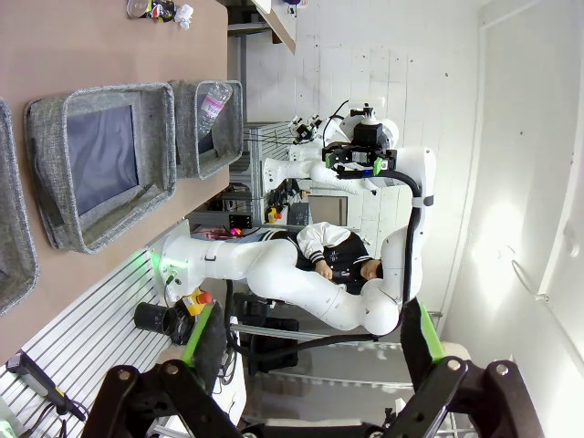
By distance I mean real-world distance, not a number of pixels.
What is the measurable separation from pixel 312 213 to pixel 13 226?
8.183 ft

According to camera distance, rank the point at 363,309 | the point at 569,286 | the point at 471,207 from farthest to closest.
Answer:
the point at 471,207 > the point at 569,286 > the point at 363,309

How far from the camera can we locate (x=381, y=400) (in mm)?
2869

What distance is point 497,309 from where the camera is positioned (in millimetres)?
2390

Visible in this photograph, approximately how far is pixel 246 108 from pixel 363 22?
4.988ft

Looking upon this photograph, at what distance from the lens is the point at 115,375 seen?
88 millimetres

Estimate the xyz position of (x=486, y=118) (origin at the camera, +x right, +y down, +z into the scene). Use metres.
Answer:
(1.874, -1.029, 2.733)

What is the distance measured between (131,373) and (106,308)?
76.1 cm

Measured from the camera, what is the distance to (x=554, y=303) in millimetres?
1590

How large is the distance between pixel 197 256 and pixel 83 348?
1.388 feet

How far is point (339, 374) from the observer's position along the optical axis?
10.507ft

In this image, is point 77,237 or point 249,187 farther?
point 249,187

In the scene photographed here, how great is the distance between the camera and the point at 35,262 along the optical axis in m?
0.29

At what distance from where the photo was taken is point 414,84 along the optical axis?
293.9 centimetres

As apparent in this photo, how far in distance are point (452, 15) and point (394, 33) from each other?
2.168 feet

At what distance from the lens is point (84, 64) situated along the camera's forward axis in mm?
406

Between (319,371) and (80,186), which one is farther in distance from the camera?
(319,371)

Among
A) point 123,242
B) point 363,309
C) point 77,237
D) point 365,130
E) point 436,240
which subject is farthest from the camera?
point 436,240

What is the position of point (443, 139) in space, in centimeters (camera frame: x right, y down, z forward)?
(151.9, -86.0, 305.6)

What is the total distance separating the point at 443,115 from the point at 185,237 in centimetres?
292.4

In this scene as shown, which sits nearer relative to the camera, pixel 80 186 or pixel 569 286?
pixel 80 186

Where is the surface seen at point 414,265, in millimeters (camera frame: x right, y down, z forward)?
(292, 102, 763)

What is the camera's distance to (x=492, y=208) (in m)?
2.65
